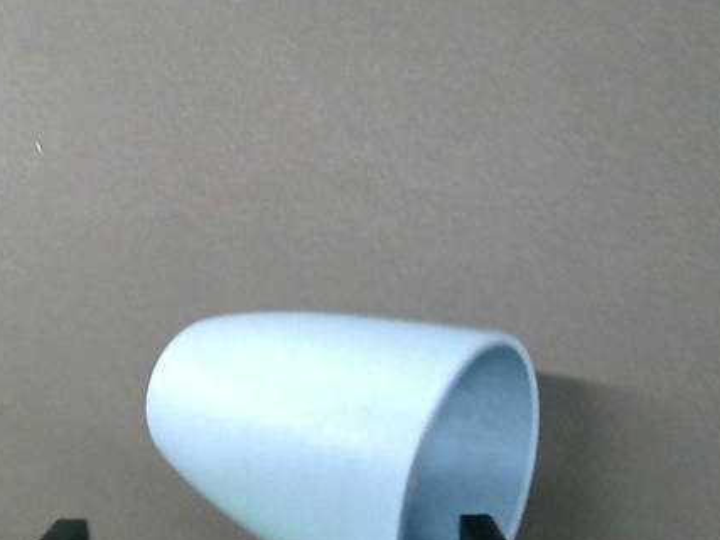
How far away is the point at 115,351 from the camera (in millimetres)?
293

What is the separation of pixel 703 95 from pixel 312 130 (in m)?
0.13

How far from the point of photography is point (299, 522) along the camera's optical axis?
0.512 feet

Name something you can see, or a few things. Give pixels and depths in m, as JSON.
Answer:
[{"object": "cup", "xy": [304, 436], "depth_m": 0.156}]

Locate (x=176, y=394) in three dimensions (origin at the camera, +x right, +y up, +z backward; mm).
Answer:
(-55, -37, -189)

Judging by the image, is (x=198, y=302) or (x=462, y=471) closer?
(x=462, y=471)

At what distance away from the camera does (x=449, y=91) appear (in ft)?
0.76

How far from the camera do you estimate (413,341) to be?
0.17 meters

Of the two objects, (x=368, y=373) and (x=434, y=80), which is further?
(x=434, y=80)

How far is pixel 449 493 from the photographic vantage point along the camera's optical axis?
192mm

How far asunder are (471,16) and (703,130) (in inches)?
3.34

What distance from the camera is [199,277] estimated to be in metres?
0.27

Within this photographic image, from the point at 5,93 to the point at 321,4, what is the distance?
20.9 cm

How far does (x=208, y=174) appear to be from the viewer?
11.01 inches

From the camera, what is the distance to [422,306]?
224 millimetres

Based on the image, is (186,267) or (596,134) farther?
(186,267)

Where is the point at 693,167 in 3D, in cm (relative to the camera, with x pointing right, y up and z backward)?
(9.4, 2.8, -19.1)

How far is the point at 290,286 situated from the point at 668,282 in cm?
12.9
